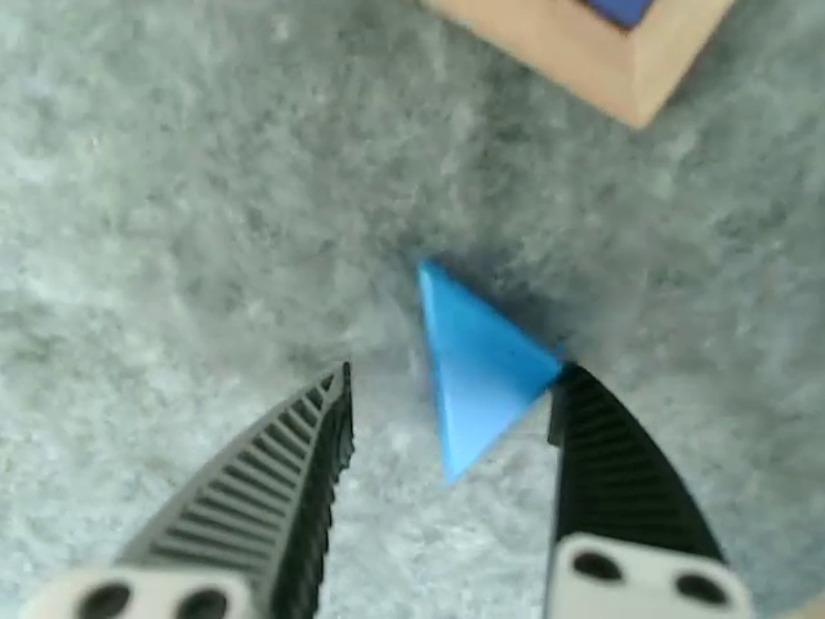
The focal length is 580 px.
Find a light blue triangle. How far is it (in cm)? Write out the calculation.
Location: (477, 364)
Edge pixels: (432, 372), (556, 355)
Apparent size = sqrt((556 - 432)**2 + (372 - 355)**2) = 125 px
Real size ~ 2.5 cm
Depth = focal length * real size / apparent size = 580 * 2.5 / 125 = 11.6 cm
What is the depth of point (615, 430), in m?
0.101
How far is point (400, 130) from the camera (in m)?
0.103
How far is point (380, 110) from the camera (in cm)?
10.2
